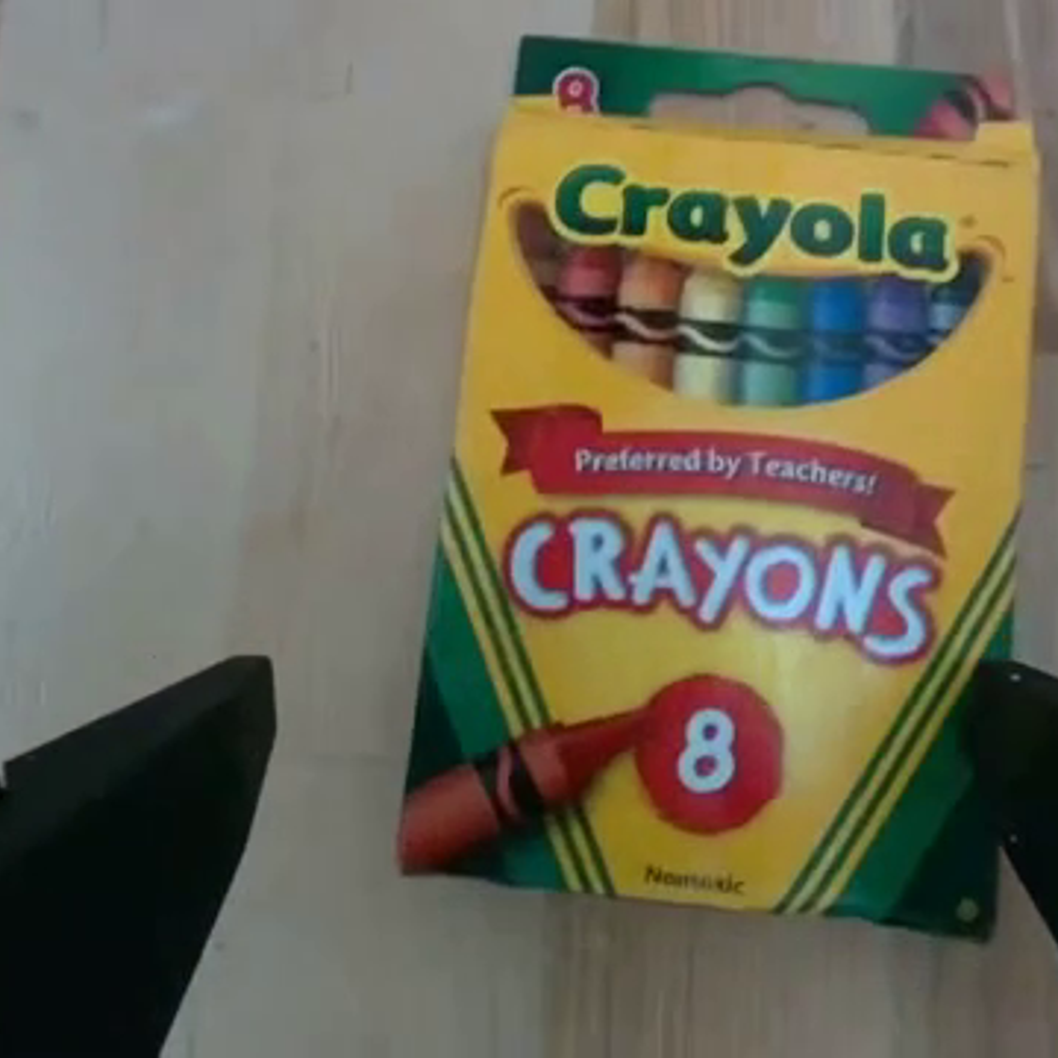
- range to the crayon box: 0.11 m
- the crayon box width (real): 0.07 m
